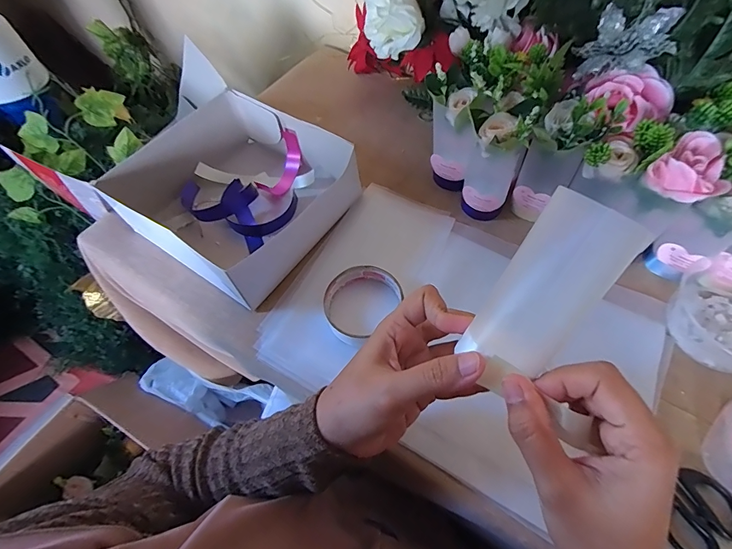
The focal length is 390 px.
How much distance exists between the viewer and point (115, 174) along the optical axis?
1.439 feet

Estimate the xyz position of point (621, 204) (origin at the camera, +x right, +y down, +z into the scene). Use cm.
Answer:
(26.3, -7.2, 38.0)

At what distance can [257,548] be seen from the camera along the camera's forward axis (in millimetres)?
243

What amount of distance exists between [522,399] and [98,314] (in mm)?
859

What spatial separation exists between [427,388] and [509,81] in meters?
0.34

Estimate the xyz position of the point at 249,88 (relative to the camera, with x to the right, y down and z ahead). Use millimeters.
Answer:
(-251, -403, 845)

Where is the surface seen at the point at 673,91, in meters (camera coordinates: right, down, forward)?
(0.300, -0.178, 0.354)

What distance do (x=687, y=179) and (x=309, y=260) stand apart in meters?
0.37

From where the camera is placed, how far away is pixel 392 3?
0.40m

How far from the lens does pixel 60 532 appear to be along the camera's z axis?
0.781ft

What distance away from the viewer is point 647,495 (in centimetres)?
16.9

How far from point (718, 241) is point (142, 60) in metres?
1.38

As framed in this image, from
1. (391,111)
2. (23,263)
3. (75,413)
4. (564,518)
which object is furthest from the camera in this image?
(23,263)

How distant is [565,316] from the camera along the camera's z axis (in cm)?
20.3

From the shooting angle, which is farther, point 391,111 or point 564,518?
point 391,111

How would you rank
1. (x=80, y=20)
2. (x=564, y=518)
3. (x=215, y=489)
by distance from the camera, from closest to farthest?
(x=564, y=518), (x=215, y=489), (x=80, y=20)

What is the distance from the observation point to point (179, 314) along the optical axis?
443 mm

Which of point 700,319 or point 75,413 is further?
point 75,413

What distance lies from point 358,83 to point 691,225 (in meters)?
0.49

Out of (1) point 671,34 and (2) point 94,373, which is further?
(2) point 94,373

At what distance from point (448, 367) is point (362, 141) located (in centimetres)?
41.8

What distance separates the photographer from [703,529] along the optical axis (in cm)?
29.2

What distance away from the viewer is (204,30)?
88.4cm
